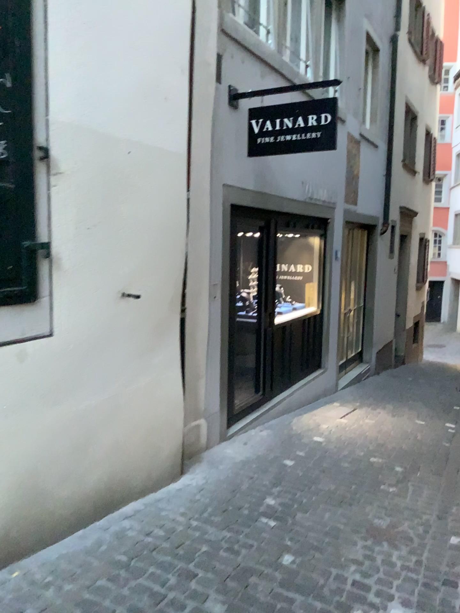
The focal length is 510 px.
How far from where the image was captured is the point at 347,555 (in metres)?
2.71

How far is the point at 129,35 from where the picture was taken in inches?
105

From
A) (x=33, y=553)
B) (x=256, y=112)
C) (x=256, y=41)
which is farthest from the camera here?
(x=256, y=41)

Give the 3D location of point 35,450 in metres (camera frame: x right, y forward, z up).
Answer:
(-0.89, 2.37, -0.70)

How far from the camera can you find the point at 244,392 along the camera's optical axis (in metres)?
5.00

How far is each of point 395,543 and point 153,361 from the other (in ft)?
5.78

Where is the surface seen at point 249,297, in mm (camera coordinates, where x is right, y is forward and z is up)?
(192, 4895, 27)

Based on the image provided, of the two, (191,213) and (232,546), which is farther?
(191,213)

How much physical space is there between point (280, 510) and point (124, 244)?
6.21 ft

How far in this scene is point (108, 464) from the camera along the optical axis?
284 cm

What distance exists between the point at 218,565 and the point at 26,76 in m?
2.39

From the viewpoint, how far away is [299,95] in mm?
4117

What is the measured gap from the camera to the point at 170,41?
2.97 m

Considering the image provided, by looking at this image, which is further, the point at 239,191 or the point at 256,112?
the point at 239,191

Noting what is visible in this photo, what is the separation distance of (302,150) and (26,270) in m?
2.58

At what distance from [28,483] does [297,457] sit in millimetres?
2534

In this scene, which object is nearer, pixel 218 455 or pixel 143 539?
pixel 143 539

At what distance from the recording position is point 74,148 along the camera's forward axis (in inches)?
95.5

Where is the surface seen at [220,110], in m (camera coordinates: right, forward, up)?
(-0.07, 4.19, 1.55)

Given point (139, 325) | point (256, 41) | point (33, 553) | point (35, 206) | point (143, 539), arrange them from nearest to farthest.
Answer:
point (35, 206), point (33, 553), point (143, 539), point (139, 325), point (256, 41)

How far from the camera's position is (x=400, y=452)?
4.79 meters

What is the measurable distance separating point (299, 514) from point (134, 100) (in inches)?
103

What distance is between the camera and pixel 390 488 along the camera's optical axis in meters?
3.84
